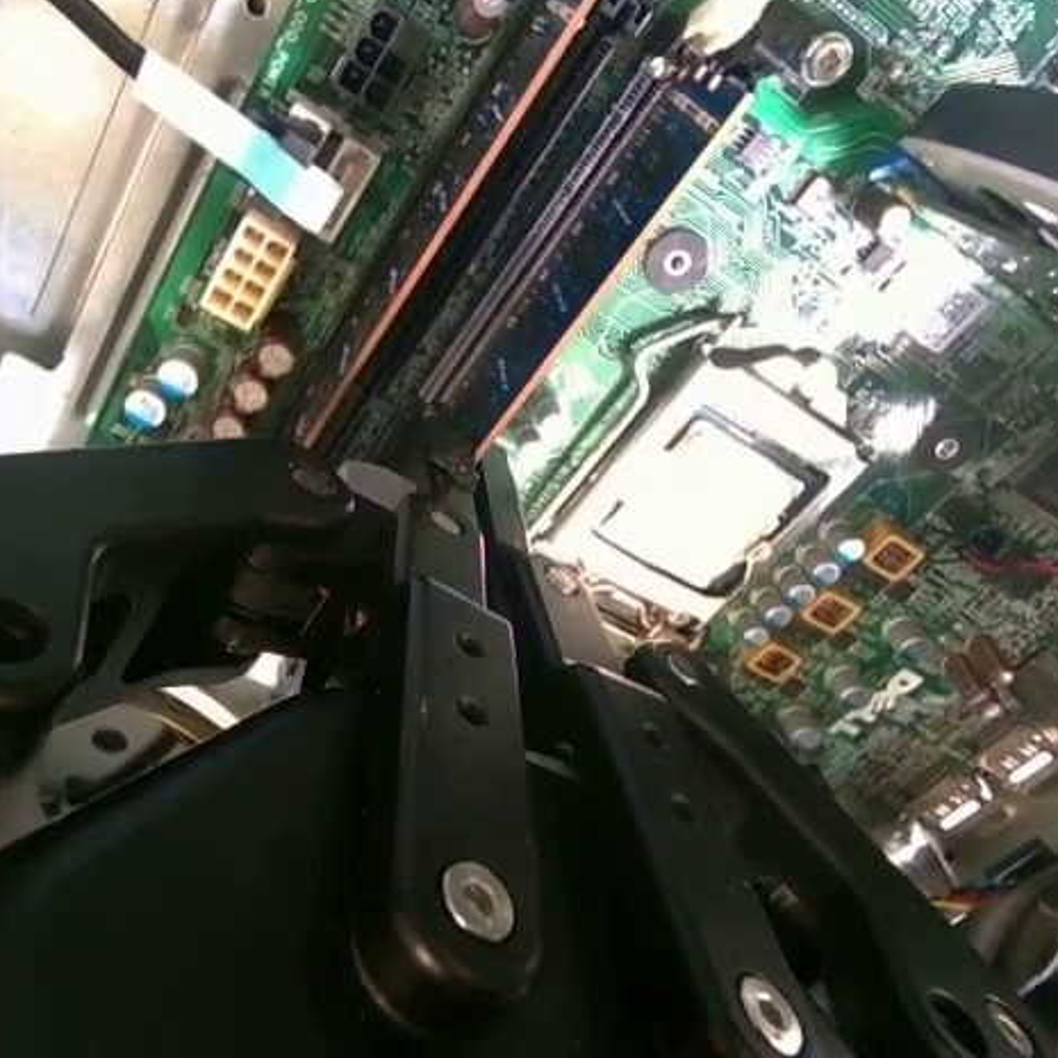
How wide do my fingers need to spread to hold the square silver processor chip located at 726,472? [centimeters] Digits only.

5

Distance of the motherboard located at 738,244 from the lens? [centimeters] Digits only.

16

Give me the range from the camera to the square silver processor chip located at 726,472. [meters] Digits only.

0.19

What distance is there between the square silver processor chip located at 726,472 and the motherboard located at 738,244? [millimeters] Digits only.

47

